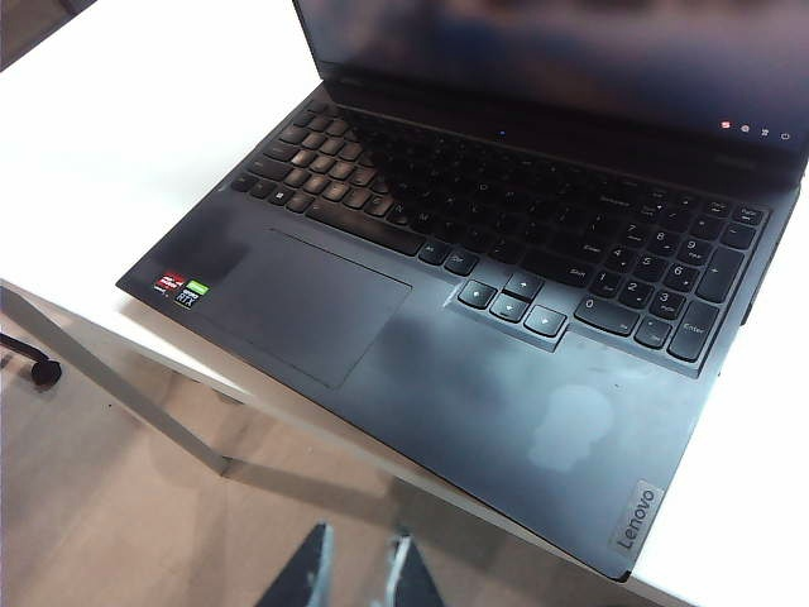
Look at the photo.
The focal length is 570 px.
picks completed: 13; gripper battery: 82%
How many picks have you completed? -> 13 picks
How far is the fingertip position from the green sticker at column 190, row 292? No need to be exact. -> 314 mm.
is the laptop at column 480, row 380 more right than the gripper fingers
Return a boolean. -> True
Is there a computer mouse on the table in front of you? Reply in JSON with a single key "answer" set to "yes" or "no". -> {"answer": "no"}
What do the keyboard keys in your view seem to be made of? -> The keys seem to be made of plastic.
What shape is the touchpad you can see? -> Rectangular
How big is the sideways gap from the hand to the keypad at column 669, row 271, and which way? No need to be exact. -> Right by 140 mm.
